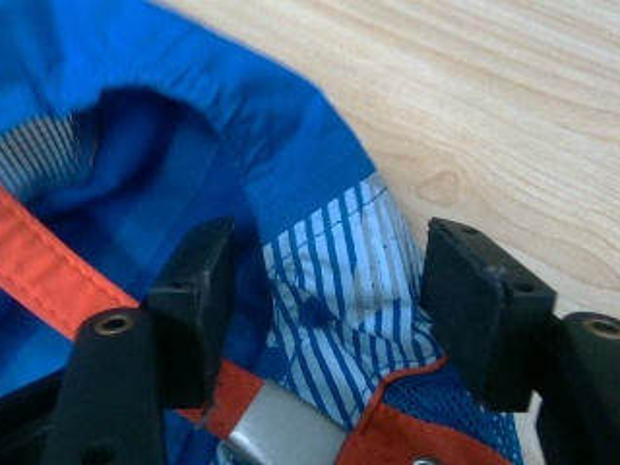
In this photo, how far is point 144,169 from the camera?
0.119 metres

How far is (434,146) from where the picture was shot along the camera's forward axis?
0.142m

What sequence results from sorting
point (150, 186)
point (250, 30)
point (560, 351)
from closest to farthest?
point (560, 351) → point (150, 186) → point (250, 30)

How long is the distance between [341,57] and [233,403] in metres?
0.130

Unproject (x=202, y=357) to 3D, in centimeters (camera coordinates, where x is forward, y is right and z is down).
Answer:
(6.7, -1.7, 2.0)

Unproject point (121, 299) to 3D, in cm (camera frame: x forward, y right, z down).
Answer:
(7.4, -3.4, 1.2)

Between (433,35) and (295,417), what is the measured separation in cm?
15.2

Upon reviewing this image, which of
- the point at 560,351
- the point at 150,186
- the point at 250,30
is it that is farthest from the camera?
the point at 250,30

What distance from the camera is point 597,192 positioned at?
0.138 m

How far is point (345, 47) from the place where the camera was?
158 mm

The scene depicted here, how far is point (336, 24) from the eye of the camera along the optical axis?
0.164 metres

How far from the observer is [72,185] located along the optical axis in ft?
0.370

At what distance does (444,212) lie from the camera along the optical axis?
0.429ft

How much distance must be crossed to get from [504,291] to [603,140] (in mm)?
113

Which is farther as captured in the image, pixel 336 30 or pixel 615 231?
pixel 336 30

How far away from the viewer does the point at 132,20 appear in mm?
92

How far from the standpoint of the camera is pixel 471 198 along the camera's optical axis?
13.4 centimetres

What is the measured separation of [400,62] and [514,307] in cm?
11.7

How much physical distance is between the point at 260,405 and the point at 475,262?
0.045 m

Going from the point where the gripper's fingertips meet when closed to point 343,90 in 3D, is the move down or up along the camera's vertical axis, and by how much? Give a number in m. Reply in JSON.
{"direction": "up", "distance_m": 0.057}

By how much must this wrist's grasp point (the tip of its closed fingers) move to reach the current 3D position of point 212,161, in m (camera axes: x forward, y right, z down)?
(0.008, -0.031, -0.027)

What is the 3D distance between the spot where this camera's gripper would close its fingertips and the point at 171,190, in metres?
0.044

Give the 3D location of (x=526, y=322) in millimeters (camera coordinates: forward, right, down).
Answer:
(68, 34, 14)

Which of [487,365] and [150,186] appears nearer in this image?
[487,365]

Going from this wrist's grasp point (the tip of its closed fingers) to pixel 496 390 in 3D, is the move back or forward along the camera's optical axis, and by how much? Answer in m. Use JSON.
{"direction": "back", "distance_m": 0.041}
